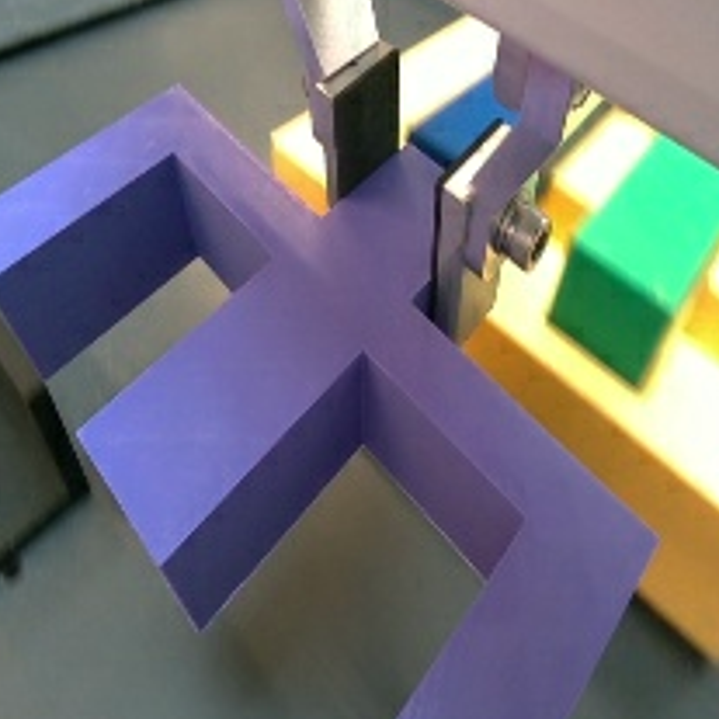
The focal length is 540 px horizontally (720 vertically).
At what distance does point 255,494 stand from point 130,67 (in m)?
0.337

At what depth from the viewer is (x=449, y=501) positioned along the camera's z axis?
0.127 m

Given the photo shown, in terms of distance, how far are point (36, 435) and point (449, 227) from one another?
0.179m

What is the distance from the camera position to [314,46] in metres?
0.134

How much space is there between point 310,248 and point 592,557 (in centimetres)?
8.7

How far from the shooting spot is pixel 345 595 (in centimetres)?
19.5

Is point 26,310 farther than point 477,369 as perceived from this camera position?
Yes

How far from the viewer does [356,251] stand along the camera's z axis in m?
0.143

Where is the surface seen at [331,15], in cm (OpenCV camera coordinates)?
(-0.7, -6.3, 13.4)

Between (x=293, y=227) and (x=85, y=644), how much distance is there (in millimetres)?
128

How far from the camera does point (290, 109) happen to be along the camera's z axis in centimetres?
36.4

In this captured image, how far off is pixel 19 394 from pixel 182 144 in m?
0.079

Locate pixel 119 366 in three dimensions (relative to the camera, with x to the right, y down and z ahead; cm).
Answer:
(-10.6, 0.2, 24.3)

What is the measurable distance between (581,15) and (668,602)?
0.579ft

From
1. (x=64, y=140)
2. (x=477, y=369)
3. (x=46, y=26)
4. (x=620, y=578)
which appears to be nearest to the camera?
(x=620, y=578)

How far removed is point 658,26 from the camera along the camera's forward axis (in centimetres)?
6.0

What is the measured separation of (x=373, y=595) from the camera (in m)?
0.196

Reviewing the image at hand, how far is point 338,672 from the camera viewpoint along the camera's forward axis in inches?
7.13

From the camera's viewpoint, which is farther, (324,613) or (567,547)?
(324,613)

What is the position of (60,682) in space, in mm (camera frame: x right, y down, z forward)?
(-97, 79, 175)

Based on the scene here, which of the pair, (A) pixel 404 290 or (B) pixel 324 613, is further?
(B) pixel 324 613

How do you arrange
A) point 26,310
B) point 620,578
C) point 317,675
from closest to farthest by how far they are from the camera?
1. point 620,578
2. point 26,310
3. point 317,675

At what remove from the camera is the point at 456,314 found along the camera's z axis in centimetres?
14.1
